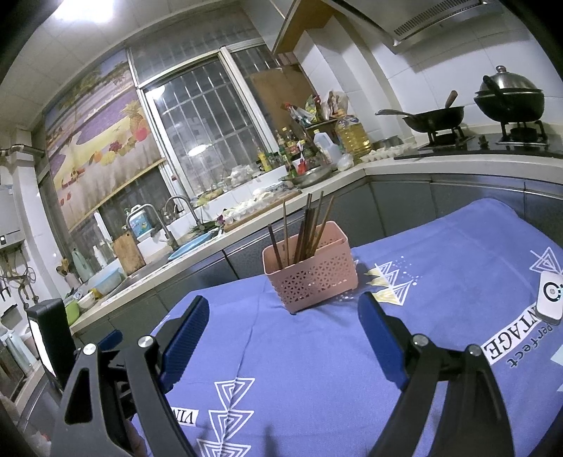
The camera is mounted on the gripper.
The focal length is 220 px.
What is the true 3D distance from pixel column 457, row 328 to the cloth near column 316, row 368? 218 mm
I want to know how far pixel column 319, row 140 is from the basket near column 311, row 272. 1074 mm
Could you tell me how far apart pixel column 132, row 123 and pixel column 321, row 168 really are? 1363 mm
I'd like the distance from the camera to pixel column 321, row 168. 1120 mm
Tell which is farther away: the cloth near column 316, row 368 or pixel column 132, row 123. Pixel column 132, row 123
